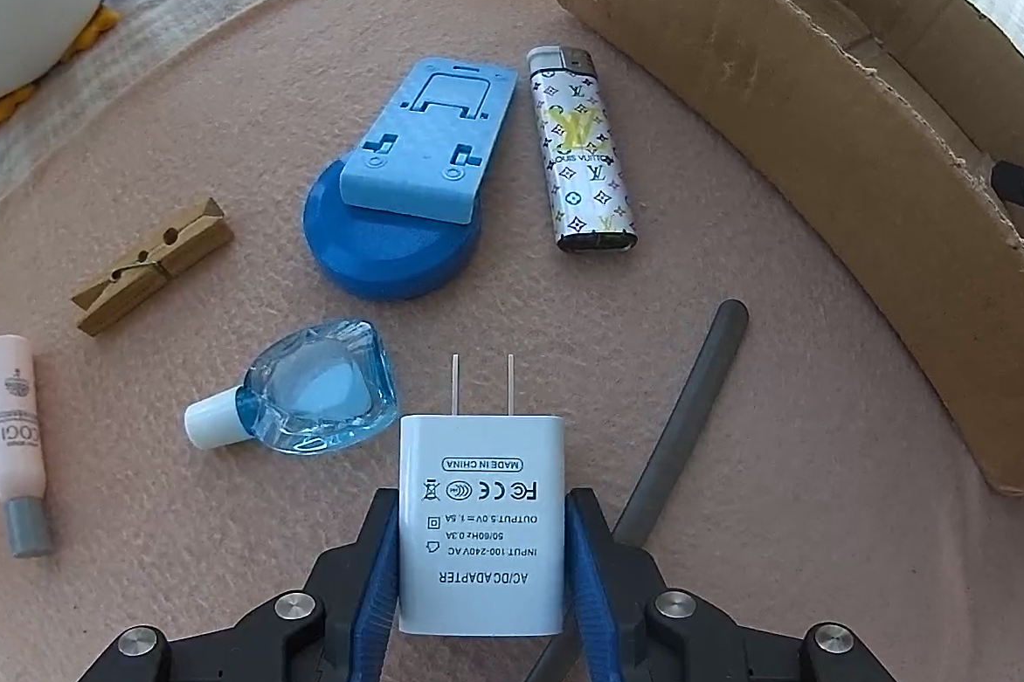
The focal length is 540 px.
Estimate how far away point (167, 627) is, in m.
0.114
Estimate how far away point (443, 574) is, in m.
0.099
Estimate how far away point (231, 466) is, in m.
0.129
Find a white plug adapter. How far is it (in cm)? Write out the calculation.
Location: (478, 479)
Opposite edges: (399, 495), (563, 496)
Size in pixels = sqrt((563 - 399)^2 + (496 - 495)^2) = 164 px
True size ≈ 3.2 cm
Depth = focal length * true size / size in pixels = 540 * 3.2 / 164 = 10.5 cm
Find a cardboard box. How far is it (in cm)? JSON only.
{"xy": [774, 7], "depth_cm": 9.9}
